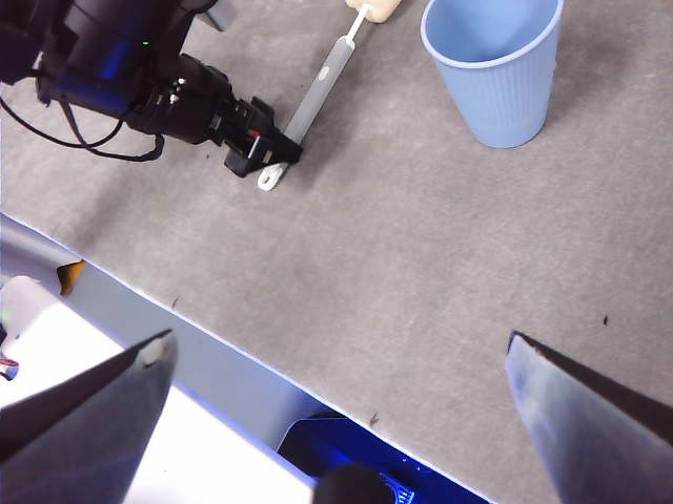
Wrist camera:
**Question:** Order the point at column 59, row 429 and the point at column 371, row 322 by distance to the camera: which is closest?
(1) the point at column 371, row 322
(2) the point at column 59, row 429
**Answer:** 2

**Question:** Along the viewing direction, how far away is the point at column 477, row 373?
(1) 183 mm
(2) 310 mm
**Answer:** 2

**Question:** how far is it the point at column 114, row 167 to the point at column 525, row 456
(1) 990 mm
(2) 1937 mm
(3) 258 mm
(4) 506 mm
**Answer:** 4

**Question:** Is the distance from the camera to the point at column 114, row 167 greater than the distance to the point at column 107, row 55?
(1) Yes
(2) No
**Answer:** 1

